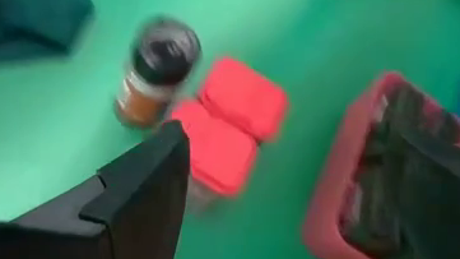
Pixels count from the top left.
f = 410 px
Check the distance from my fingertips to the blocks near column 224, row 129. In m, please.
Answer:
approximately 0.185 m
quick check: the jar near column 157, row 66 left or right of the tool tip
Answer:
left
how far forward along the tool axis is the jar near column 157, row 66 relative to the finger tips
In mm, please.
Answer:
approximately 156 mm
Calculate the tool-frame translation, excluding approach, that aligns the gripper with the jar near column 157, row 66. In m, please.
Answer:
0.069 m left and 0.034 m down
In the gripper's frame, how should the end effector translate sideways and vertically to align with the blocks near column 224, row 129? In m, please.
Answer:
0.026 m left and 0.083 m down
